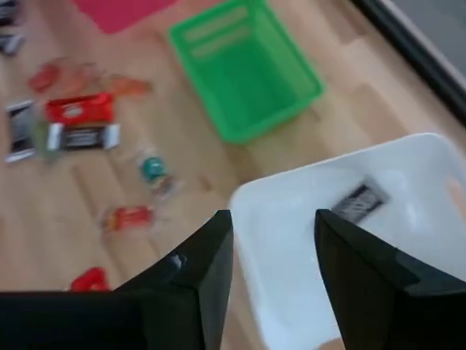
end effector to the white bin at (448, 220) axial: 15.8 centimetres
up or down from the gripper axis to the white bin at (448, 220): down
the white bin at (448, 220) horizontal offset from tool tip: right 16.7 centimetres
